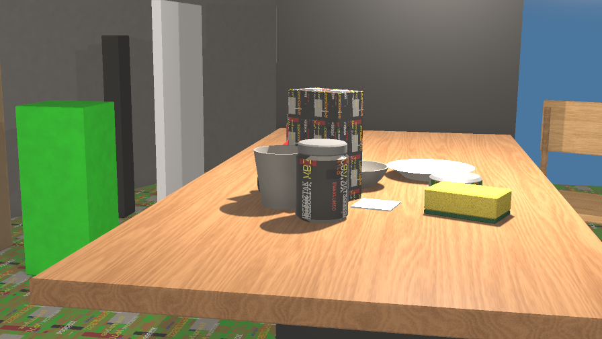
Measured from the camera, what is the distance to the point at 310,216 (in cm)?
98.5

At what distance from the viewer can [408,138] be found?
182.4 cm

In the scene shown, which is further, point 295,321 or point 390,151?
point 390,151

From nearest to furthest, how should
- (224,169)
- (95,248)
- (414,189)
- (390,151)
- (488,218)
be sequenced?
(95,248) < (488,218) < (414,189) < (224,169) < (390,151)

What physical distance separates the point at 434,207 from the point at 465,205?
48 millimetres

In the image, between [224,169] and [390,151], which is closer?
[224,169]

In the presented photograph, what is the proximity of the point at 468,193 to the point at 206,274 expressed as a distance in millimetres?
423

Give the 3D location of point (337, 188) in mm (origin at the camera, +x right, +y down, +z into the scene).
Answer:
(50, 26, 980)

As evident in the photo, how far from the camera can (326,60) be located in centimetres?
196.8

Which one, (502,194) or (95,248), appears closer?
(95,248)

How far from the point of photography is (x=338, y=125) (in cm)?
107.6

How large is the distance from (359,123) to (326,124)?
5.7 centimetres

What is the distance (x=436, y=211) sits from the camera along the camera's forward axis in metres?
1.04

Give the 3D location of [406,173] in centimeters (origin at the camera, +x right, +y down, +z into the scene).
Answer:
(18.9, 0.7, 127.5)

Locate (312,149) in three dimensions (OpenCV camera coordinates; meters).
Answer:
(0.016, -0.027, 0.970)

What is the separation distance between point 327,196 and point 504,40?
1.10 metres

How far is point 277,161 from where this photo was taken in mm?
1041

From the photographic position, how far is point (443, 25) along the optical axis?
1.90 metres

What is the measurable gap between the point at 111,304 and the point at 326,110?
47.5cm

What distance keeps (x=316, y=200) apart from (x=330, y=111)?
167 mm

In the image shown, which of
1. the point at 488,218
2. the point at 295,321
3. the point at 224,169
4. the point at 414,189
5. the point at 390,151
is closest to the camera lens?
the point at 295,321

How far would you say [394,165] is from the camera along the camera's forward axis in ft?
4.45

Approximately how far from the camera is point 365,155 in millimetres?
1567
